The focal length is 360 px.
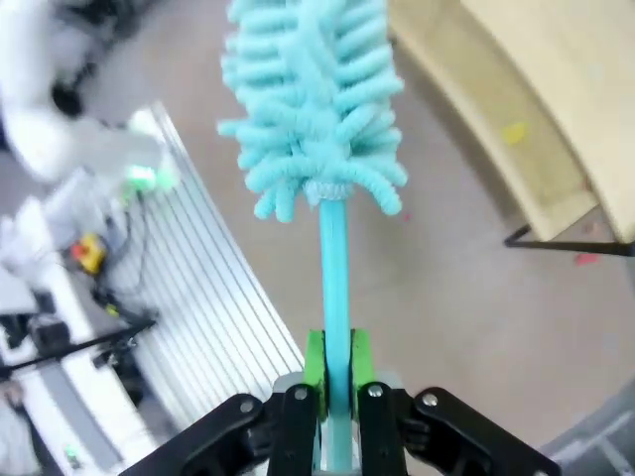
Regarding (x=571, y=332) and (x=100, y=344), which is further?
(x=100, y=344)

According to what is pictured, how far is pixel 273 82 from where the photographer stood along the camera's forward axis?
0.365 feet

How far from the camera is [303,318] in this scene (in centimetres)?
60.7

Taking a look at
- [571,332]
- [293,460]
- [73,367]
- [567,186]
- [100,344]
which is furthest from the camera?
[73,367]

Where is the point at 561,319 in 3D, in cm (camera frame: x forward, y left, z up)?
(50.6, -41.8, -12.5)

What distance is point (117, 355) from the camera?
2.535ft

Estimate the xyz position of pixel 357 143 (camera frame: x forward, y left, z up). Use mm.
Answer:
(118, -14, 35)

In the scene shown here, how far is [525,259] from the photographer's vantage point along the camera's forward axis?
520 millimetres

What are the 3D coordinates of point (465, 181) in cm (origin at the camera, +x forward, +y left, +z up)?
(53.9, -24.0, 10.5)

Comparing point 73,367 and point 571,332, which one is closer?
point 571,332

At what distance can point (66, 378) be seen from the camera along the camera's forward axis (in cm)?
80.2

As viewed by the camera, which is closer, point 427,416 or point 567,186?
point 427,416

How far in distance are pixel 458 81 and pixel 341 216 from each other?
0.368m

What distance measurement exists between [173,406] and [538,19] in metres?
1.045

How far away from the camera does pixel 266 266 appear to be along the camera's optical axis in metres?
0.618

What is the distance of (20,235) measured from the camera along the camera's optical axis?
826 millimetres

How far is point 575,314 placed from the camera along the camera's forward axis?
498 mm

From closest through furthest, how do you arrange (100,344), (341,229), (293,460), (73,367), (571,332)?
(293,460) → (341,229) → (571,332) → (100,344) → (73,367)

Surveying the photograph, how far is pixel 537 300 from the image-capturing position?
51.6cm

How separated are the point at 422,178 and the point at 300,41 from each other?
1.607 ft

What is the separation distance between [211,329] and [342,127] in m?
0.777

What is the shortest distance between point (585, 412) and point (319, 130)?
72.9cm

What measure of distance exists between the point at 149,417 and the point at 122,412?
0.074 metres
